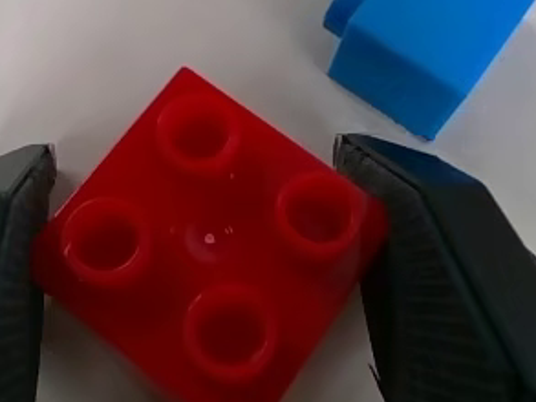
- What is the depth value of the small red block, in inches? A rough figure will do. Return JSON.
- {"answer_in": 3}
